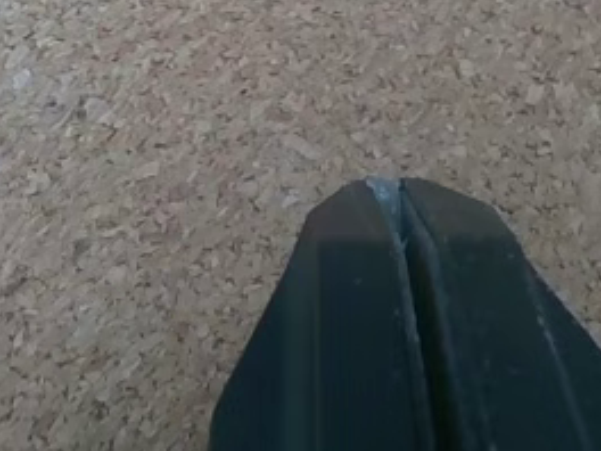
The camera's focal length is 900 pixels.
depth of the spot at pixel (324, 169)
Answer: 11.2 cm
depth of the spot at pixel (242, 276)
Answer: 10.4 cm
depth of the spot at pixel (33, 443)
Answer: 9.5 cm
depth of the spot at pixel (372, 96)
Answer: 11.8 cm
